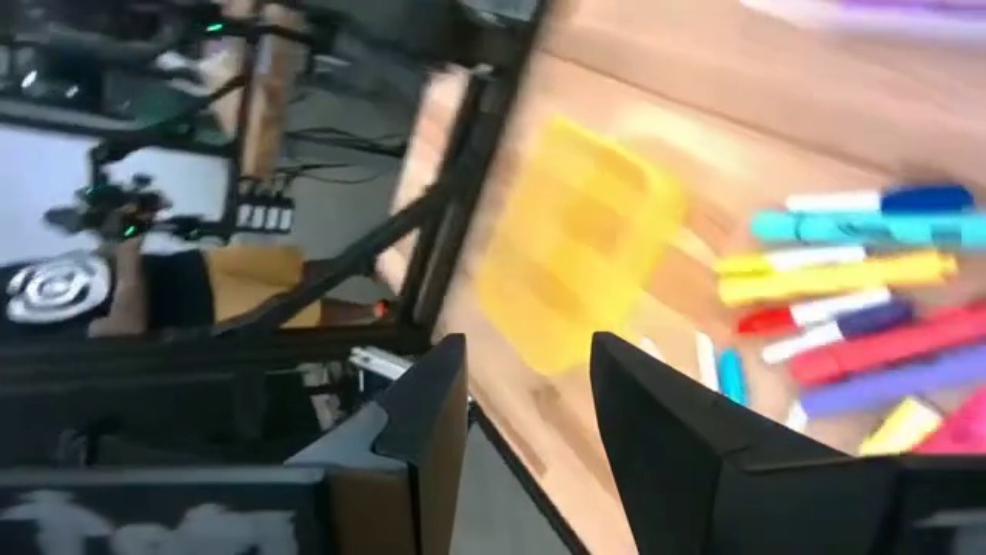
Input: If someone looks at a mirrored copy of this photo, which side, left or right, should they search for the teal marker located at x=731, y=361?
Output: Left
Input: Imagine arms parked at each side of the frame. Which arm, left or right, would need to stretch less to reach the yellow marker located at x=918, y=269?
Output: Right
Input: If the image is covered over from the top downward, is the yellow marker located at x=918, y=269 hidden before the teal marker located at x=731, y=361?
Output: Yes
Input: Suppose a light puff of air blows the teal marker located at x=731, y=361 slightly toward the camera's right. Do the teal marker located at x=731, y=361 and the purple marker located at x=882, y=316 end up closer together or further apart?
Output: Closer together
